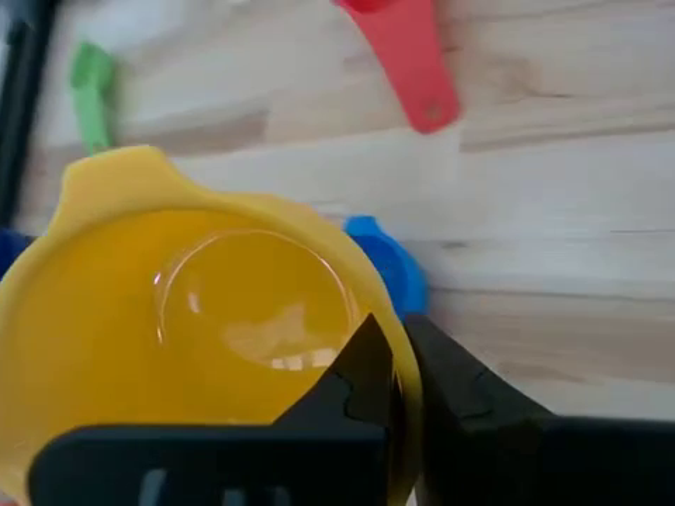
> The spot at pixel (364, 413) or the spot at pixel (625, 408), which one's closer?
Closer: the spot at pixel (364, 413)
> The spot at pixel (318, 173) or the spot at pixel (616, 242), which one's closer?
Closer: the spot at pixel (616, 242)
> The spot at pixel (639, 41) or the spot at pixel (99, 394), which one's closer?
Closer: the spot at pixel (99, 394)
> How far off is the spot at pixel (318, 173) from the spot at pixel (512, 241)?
Looks like 13.6 cm.
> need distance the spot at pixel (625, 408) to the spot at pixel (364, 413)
Straight line: 18.5 cm.
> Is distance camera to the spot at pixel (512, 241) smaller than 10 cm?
No
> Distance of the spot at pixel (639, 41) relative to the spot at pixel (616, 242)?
10.1 cm or so.
